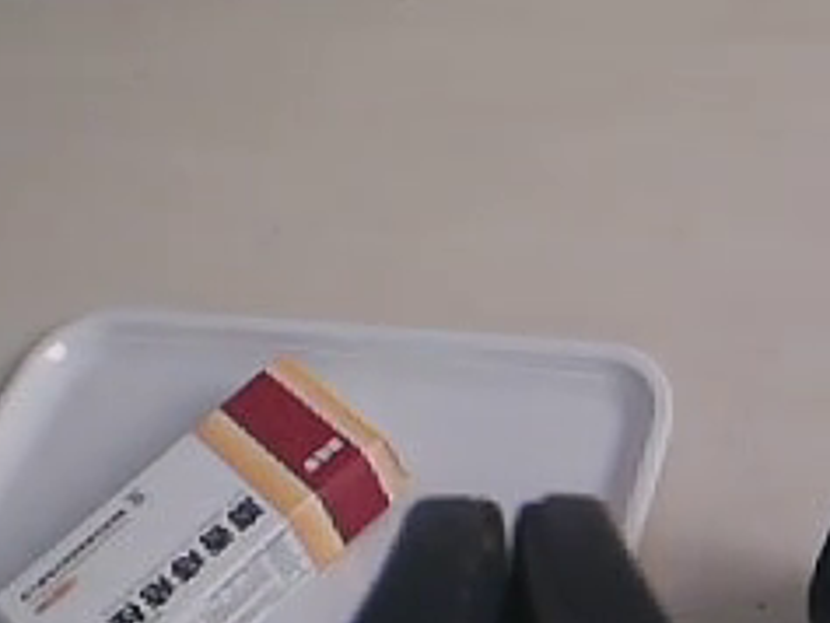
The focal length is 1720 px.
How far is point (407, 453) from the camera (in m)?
0.60
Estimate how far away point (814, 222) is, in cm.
62.5
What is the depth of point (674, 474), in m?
0.56
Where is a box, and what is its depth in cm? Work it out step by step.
Pixel: (173, 572)
Opposite edges: (141, 474), (264, 618)
Apparent span = sqrt((264 - 141)^2 + (618 - 474)^2) = 189 px
Actual span ≈ 6.2 cm
Depth = focal length * actual span / apparent span = 1720 * 6.2 / 189 = 56.4 cm
